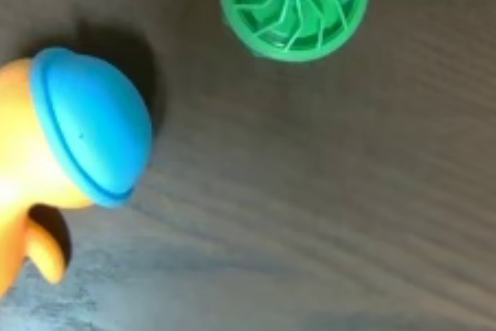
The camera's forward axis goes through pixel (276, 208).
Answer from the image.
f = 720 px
position of the toy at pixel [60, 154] wrt camera, x right, y down, z forward, units inches?
-2.5, -0.6, 8.4
